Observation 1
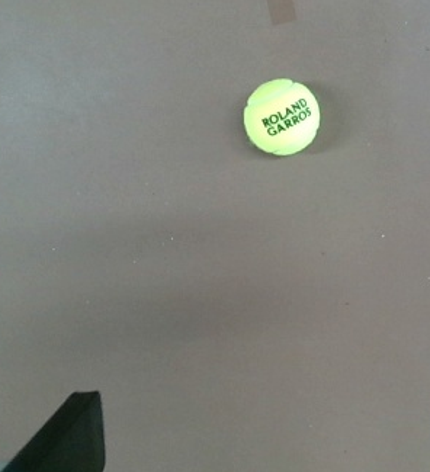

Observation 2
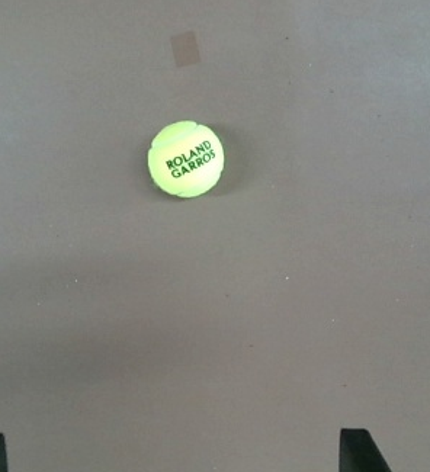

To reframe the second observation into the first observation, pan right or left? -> left
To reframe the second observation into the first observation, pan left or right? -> left
